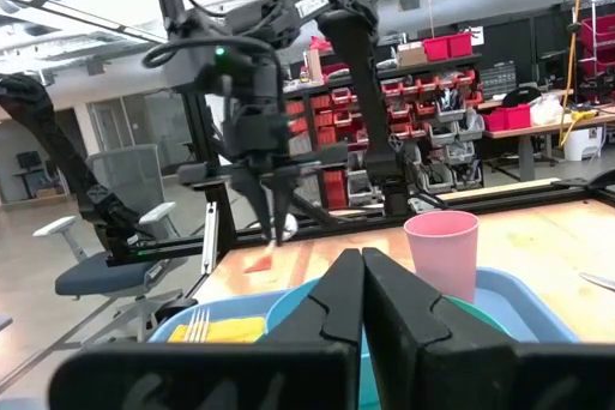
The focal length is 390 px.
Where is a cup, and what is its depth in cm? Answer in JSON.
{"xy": [442, 261], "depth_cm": 41.1}
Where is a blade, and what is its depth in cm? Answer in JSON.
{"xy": [610, 284], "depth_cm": 44.5}
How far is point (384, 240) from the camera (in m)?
0.713
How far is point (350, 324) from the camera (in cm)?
6.4
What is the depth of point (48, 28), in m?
4.244
